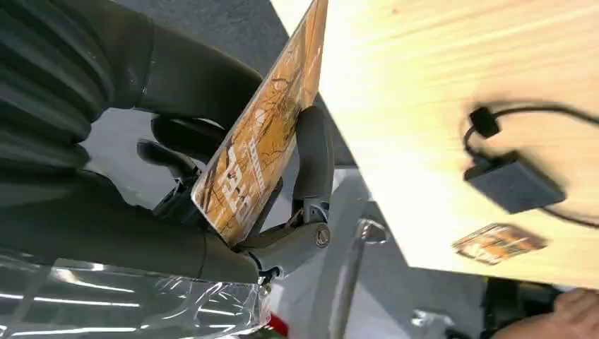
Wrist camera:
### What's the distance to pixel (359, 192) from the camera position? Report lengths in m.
about 1.658 m

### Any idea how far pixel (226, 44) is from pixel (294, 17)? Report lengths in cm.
about 108.0 cm

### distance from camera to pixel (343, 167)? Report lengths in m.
about 1.659 m

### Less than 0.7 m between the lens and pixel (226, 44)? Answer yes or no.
no

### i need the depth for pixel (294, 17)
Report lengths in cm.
about 24.4 cm

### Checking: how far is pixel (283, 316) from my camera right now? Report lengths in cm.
about 123.5 cm

